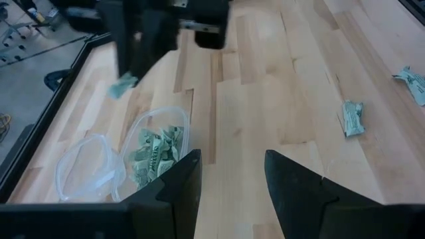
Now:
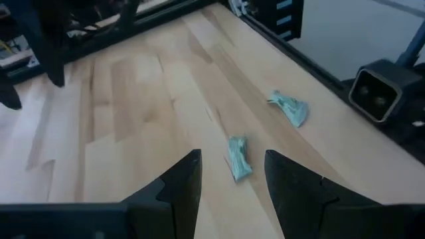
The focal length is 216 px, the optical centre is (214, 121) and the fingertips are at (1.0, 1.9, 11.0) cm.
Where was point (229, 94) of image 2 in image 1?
[351, 63]
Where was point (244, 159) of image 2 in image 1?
[359, 121]
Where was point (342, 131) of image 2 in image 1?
out of view
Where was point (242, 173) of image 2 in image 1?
[354, 132]
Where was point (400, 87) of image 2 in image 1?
out of view
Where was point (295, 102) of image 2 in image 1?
out of view
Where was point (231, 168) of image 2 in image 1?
[343, 126]
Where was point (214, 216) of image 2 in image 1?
[323, 162]
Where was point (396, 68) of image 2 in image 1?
out of view
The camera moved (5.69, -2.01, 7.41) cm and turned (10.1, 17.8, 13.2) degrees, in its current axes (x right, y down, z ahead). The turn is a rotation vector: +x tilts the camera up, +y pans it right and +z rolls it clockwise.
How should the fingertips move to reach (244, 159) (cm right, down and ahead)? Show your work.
In image 1: (359, 121)
Lens distortion: small
Without the rotation = (359, 121) rotated by (-10.1, -17.8, -13.2) degrees = (278, 135)
Disparity in x = 278 - 244 = 34 px
Pixels from centre = 278 - 214 = 64 px
Depth = (focal length × move right - pixels from centre × move ahead) / disparity = (216 × 5.69 - 64 × 7.41) / 34 = (1229.04 - 474.24) / 34 = 754.8 / 34 = 22.2 cm
Right of the camera = (x - centre x) × depth / focal length = (244 - 214) × 22.2 / 216 = 3.1 cm
Down from the camera = (y - centre y) × depth / focal length = (159 - 121) × 22.2 / 216 = 3.9 cm
From the fingertips = (right, down, depth) - fingertips = (3.1, 3.9, 22.2) - (1.0, 1.9, 11.0) = (2.1, 2.0, 11.2) cm
Between the fingers? no
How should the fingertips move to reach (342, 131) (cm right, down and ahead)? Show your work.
In image 1: out of view, so can't triangulate
Estimated depth ≈ 22.2 cm
Right of the camera ≈ 13.4 cm
Down from the camera ≈ 1.0 cm
From the fingertips = (right, down, depth) - fingertips = (13.4, 1.0, 22.2) - (1.0, 1.9, 11.0) = (12.4, -0.9, 11.2) cm
Between the fingers? no
